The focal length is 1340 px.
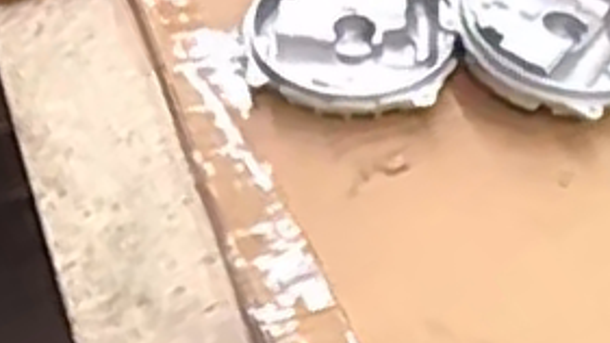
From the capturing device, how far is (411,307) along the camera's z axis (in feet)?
1.948

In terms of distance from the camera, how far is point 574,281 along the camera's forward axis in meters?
0.604

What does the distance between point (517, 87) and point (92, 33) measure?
0.237m

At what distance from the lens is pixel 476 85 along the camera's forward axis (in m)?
0.674

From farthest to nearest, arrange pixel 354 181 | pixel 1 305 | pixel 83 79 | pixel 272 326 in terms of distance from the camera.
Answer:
pixel 1 305
pixel 83 79
pixel 354 181
pixel 272 326

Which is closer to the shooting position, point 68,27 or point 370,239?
point 370,239

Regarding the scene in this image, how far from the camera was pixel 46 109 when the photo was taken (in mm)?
695

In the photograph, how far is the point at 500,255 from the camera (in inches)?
24.16

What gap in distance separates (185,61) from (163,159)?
0.219 feet

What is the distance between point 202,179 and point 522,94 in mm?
162

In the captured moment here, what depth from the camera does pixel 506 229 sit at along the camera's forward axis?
2.045ft

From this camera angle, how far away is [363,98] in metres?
0.666

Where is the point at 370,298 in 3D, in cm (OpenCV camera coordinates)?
(2.9, 5.7, 59.7)

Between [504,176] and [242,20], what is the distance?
0.544 ft

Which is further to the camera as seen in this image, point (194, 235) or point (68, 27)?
point (68, 27)

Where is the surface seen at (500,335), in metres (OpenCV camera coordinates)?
(0.086, 0.072, 0.585)

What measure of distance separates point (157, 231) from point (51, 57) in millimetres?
139

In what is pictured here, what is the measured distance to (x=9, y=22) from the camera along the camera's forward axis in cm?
74.8

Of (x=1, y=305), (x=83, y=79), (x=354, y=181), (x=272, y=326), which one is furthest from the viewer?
(x=1, y=305)

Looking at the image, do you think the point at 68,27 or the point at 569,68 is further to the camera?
the point at 68,27

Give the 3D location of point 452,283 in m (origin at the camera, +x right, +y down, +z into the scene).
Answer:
(0.067, 0.051, 0.604)

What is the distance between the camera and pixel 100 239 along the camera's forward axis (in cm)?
63.5

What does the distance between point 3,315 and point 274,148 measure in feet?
2.961
